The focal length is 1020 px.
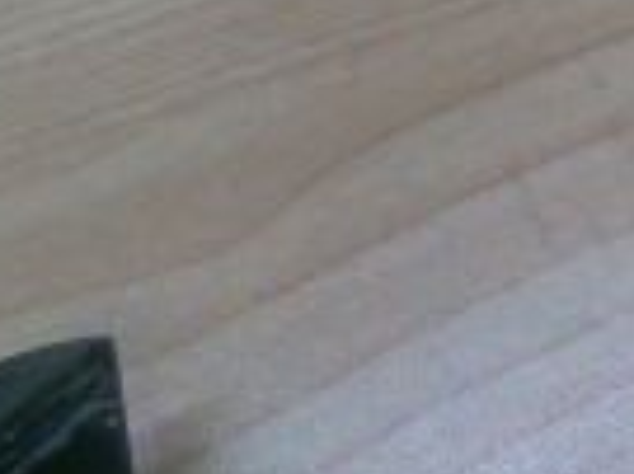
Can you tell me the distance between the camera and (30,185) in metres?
0.123

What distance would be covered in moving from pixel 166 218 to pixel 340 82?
0.025 m

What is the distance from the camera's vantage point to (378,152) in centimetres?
11.7

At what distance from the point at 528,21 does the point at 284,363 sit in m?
0.050

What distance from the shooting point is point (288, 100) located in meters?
0.122

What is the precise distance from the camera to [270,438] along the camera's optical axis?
105 millimetres

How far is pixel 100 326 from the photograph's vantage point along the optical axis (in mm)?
114

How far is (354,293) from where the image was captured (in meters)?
0.110

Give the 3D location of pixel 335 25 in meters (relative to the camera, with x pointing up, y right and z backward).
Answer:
(0.025, 0.003, -0.126)

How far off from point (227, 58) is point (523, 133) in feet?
0.120

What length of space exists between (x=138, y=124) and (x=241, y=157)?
0.013 metres

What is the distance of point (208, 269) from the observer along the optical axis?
0.375 ft

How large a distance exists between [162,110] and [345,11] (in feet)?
0.080

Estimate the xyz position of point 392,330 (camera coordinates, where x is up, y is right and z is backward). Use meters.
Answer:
(-0.010, 0.008, -0.107)

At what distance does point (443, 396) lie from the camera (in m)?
0.103

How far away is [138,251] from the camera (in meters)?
0.117

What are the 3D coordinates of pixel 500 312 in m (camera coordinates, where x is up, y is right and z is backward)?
(-0.008, 0.019, -0.106)
